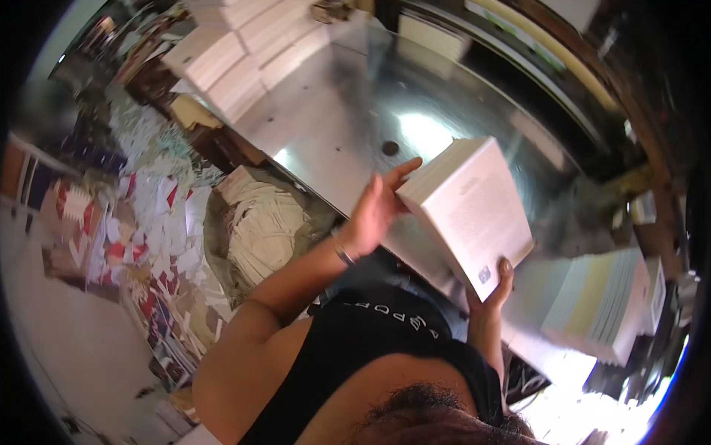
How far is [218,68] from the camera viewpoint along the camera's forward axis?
0.352 m

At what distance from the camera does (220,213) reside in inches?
30.39

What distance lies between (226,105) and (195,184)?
1.076m

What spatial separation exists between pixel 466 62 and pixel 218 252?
1.081 metres

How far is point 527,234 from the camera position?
30.3 centimetres

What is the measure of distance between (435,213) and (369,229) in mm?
98

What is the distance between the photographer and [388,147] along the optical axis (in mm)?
502

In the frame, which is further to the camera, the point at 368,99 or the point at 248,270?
the point at 368,99

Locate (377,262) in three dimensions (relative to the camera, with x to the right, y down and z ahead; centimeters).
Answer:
(5.5, 9.7, 56.2)

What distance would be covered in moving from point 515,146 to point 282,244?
0.749 m

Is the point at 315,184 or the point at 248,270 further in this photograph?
the point at 315,184

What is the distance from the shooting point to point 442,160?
1.039 feet

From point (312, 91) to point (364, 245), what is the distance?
578mm

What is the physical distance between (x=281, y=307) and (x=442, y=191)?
293 mm

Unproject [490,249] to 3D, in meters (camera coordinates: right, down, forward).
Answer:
(0.199, 0.039, 0.298)

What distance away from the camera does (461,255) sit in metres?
0.290

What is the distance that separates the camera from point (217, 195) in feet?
2.535

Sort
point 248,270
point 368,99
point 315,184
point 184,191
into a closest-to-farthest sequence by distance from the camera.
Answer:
point 248,270
point 368,99
point 315,184
point 184,191

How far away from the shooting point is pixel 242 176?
843 mm

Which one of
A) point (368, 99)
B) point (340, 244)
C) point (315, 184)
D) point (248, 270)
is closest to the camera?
point (340, 244)

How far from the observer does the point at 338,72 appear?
2.161 feet

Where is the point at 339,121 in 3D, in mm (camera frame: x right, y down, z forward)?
(-60, -390, 832)
